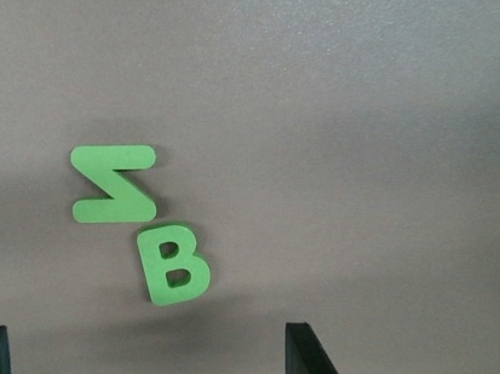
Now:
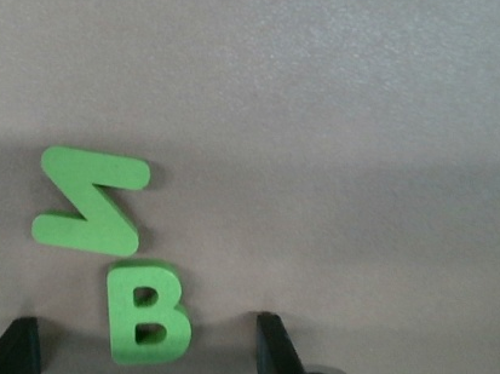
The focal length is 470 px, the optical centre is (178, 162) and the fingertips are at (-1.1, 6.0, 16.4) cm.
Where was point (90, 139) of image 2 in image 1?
[104, 136]
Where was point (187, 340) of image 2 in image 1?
[207, 278]
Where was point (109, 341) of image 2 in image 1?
[147, 288]
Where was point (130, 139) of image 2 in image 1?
[135, 131]
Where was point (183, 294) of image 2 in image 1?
[198, 243]
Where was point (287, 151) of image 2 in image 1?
[259, 118]
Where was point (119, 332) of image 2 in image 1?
[153, 280]
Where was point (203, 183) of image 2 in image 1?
[199, 154]
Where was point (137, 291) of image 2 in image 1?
[162, 246]
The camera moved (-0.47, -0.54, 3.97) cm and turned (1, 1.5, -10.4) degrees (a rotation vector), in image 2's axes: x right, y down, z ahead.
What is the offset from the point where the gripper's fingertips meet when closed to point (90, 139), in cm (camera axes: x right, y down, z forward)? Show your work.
In image 1: (104, 136)
Lens distortion: small
Corrected for the turn = (104, 136) rotated by (-1, -1.5, 10.4) degrees = (97, 130)
Disparity in y = 130 - 139 = -9 px, too small to triangulate
Estimated depth: about 14.5 cm
Right of the camera = (x - centre x) * depth / focal length = (90 - 178) * 14.5 / 470 = -2.7 cm
Down from the camera = (y - centre y) * depth / focal length = (139 - 162) * 14.5 / 470 = -0.7 cm
Offset = (right, down, depth) - fingertips = (-2.7, -0.7, 14.5) - (-1.1, 6.0, 16.4) = (-1.6, -6.7, -1.9) cm
Between the fingers? no
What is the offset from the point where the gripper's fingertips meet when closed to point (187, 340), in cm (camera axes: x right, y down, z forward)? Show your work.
In image 1: (207, 278)
Lens distortion: small
Corrected for the turn = (207, 278) rotated by (-1, -1.5, 10.4) degrees = (173, 289)
Disparity in y = 289 - 340 = -51 px
Pixels from centre = 289 - 162 = 127 px
Depth = (focal length * move down - pixels from centre * move ahead) / disparity = (470 * (-0.54) - 127 * 3.97) / (-51) = (-253.8 - 504.19) / (-51) = -757.99 / (-51) = 14.9 cm
Right of the camera = (x - centre x) * depth / focal length = (187 - 178) * 14.9 / 470 = 0.3 cm
Down from the camera = (y - centre y) * depth / focal length = (340 - 162) * 14.9 / 470 = 5.6 cm
Offset = (right, down, depth) - fingertips = (0.3, 5.6, 14.9) - (-1.1, 6.0, 16.4) = (1.4, -0.4, -1.5) cm
Between the fingers? yes
